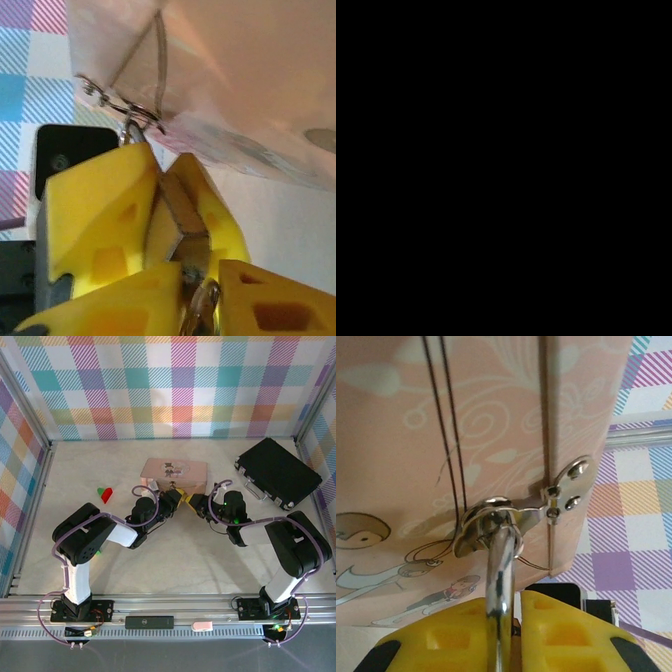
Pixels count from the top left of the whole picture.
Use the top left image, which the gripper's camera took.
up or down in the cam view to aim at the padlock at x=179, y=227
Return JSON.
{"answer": "up"}
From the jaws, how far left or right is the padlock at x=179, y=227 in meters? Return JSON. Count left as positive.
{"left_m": 0.005}
